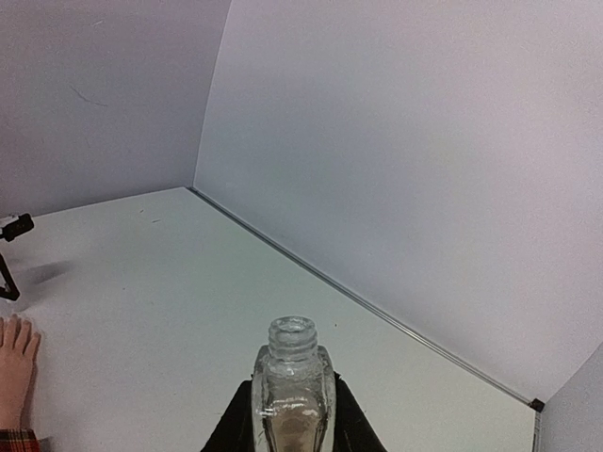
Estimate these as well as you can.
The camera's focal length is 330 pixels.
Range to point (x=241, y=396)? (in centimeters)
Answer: 7.9
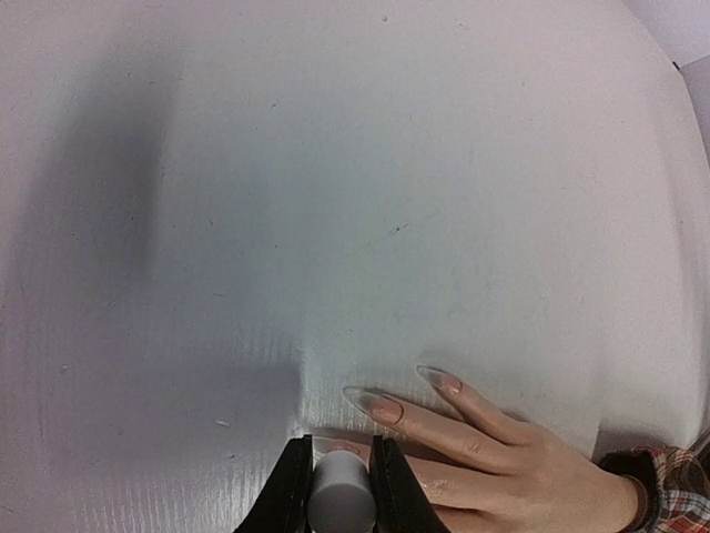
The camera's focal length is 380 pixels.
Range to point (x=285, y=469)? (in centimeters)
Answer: 7.2
